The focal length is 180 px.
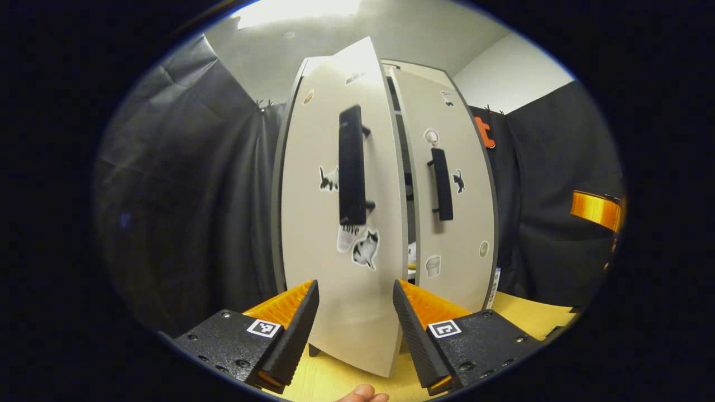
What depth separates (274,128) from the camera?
95.4 cm

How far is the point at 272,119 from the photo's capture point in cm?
96.9

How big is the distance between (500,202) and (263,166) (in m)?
1.231

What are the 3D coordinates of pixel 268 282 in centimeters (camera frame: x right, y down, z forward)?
(-46.9, 48.5, 77.4)

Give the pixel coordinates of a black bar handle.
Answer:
(352,164)

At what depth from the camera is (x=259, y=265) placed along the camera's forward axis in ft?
2.582

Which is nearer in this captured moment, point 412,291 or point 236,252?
point 412,291

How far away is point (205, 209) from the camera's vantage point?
1.630 feet

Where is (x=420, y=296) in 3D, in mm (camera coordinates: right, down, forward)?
(47, 78, 108)

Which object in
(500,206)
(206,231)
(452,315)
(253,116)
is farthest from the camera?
(253,116)

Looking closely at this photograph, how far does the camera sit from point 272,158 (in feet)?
2.990

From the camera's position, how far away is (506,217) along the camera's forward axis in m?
0.585

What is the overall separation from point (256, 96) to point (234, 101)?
1.268ft

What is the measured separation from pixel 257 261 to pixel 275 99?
1226 mm

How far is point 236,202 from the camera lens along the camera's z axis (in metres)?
0.727

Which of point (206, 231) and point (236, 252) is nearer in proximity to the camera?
point (206, 231)

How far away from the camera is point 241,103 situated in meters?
0.661

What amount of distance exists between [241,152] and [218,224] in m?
0.455
